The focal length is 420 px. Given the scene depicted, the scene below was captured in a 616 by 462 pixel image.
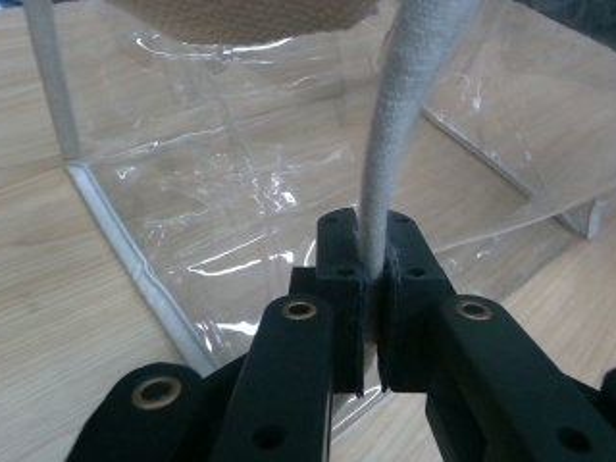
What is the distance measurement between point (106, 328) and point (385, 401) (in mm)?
127

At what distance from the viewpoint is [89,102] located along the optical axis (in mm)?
284

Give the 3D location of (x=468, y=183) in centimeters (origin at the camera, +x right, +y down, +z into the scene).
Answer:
(11.0, -3.2, 28.1)

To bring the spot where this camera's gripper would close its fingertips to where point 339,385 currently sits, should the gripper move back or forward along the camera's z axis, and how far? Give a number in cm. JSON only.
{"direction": "back", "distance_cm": 3.1}

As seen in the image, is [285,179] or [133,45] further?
[133,45]

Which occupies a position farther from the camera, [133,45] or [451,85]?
[451,85]

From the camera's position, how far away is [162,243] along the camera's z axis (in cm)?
21.8

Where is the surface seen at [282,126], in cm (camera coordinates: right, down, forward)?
(-1.8, -7.3, 29.4)

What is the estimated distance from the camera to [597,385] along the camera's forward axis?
0.196 meters

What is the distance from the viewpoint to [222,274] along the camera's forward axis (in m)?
0.211

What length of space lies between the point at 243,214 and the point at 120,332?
0.088 m

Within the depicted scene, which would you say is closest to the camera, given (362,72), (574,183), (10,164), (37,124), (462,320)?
(462,320)

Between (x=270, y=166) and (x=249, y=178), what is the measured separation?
0.017m

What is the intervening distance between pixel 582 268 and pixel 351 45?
10.60 inches

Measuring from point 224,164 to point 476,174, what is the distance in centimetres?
17.2

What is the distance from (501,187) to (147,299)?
233 millimetres

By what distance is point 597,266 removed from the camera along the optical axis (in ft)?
0.806

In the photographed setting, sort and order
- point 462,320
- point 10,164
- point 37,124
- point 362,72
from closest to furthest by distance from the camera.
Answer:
point 462,320, point 10,164, point 37,124, point 362,72

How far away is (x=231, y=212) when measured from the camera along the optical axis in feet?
0.779

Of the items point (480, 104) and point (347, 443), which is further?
point (480, 104)

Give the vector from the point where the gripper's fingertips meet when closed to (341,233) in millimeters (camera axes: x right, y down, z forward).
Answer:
(-6, -7, -15)

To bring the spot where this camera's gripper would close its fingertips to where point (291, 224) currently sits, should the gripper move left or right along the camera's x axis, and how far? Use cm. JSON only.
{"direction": "left", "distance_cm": 2.3}

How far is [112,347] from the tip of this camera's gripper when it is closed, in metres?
0.127

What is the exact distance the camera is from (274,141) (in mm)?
282

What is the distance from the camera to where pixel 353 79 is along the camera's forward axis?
1.133 ft

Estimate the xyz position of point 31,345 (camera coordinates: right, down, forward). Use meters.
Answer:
(-0.116, 0.048, 0.178)

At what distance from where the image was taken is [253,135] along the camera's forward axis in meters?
0.283
